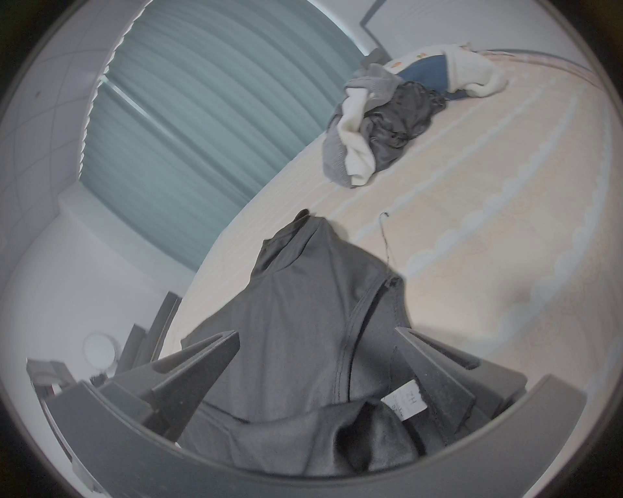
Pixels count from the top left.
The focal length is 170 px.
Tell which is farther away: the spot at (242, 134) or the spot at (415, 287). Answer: spot at (242, 134)
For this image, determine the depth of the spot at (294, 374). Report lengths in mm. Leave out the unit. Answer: 136
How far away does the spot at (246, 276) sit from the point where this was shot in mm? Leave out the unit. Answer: 368
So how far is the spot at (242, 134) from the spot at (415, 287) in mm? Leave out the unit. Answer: 1625
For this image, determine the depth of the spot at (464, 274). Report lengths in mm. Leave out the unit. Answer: 92
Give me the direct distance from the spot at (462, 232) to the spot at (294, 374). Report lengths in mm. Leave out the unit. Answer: 193
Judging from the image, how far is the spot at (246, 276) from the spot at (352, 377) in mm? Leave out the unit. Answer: 320
